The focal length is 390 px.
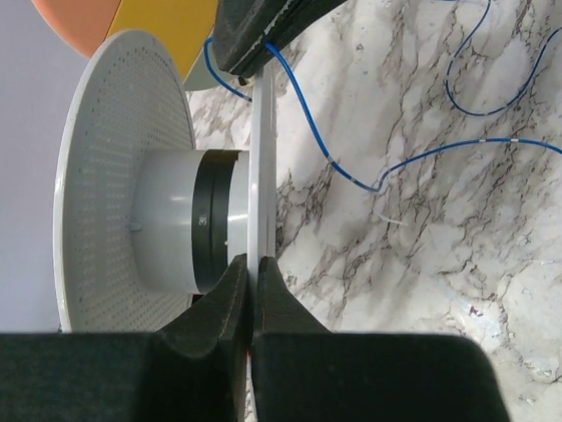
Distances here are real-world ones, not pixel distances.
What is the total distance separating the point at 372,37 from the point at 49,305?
717 mm

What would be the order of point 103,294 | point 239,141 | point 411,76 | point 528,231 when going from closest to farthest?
point 103,294 < point 528,231 < point 411,76 < point 239,141

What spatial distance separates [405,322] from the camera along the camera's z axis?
0.33 m

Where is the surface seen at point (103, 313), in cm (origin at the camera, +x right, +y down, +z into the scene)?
(-6.9, 4.0, 15.1)

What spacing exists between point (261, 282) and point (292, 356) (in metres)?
0.08

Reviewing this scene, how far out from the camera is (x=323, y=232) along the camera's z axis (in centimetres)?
37.7

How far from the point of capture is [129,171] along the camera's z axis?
176 millimetres

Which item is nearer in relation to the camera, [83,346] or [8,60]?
[83,346]

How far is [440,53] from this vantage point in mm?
316

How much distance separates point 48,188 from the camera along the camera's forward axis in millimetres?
593

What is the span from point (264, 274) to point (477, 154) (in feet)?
0.79

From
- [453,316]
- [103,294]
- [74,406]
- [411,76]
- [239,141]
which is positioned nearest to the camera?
[74,406]

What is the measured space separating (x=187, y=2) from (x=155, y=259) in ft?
0.75

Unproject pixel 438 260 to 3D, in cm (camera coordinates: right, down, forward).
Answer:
(12.4, 3.9, 31.0)

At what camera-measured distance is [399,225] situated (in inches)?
13.03

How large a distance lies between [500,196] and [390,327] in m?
0.14

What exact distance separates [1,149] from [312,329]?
59.1cm

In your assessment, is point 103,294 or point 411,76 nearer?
point 103,294

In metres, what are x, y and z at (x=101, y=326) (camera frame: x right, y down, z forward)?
(-0.069, 0.045, 0.149)

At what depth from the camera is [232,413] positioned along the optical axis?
0.07 metres

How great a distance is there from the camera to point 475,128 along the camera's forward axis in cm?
29.7

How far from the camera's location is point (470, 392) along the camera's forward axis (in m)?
0.03
